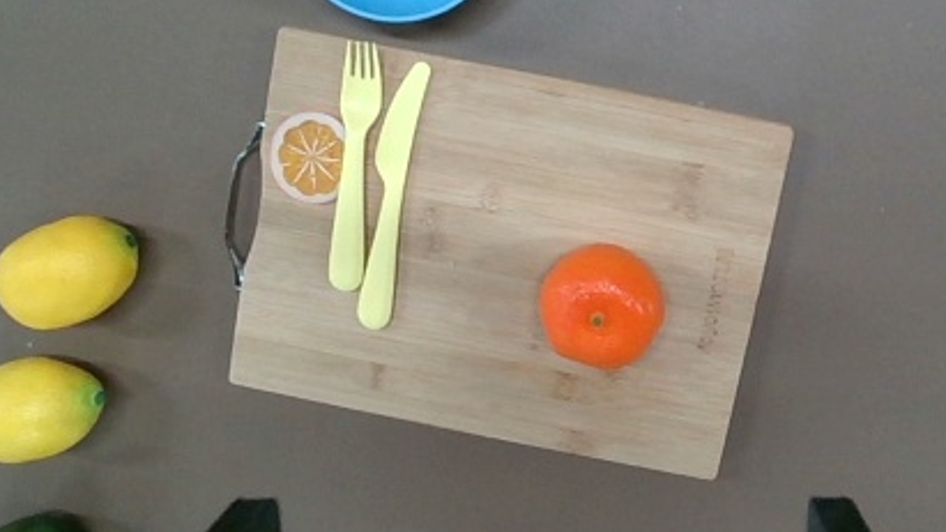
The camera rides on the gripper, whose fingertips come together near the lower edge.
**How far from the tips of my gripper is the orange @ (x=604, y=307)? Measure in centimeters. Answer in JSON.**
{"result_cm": 35.6}

